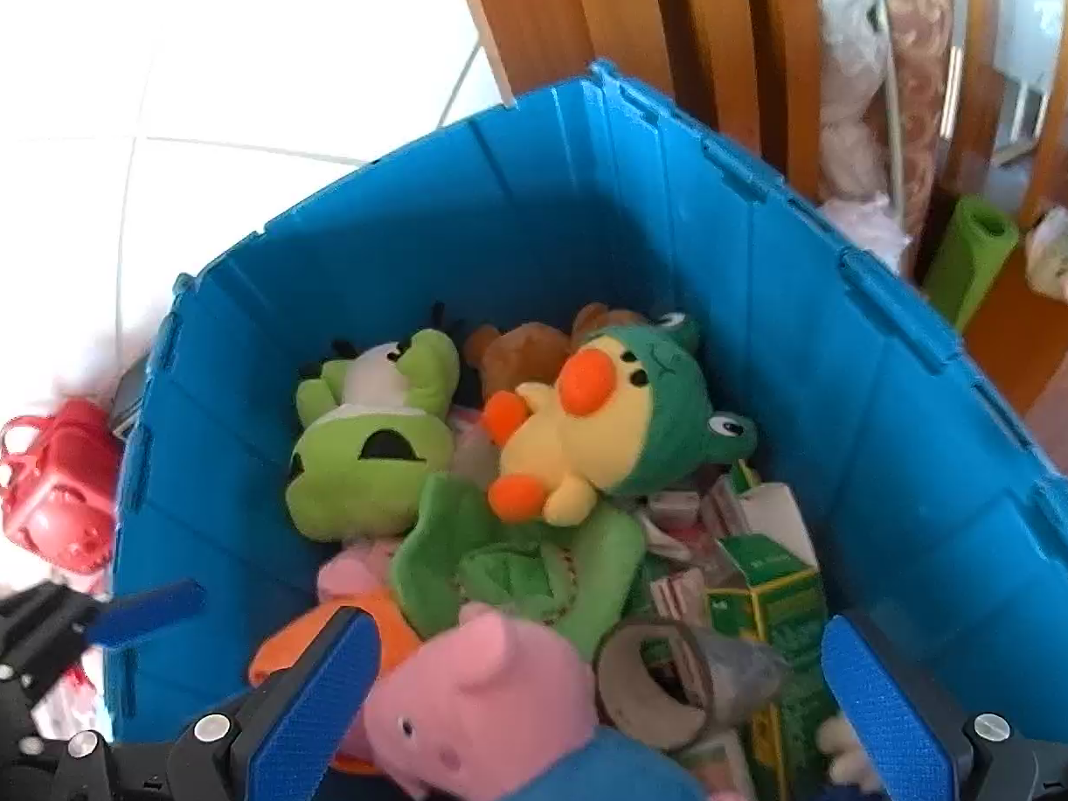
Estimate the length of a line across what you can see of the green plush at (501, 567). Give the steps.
True size: about 14.3 cm
Edge pixels: (398, 549), (627, 591)
Size in the image = sqrt((627 - 398)^2 + (591 - 549)^2) = 233 px
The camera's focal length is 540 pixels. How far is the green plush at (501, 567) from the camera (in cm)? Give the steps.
Depth = focal length * true size / size in the image = 540 * 14.3 / 233 = 33.1 cm
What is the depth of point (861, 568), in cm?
25.6
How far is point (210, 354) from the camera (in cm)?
32.2
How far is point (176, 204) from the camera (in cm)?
46.2
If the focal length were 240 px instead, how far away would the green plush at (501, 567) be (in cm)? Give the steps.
Depth = focal length * true size / size in the image = 240 * 14.3 / 233 = 14.7 cm
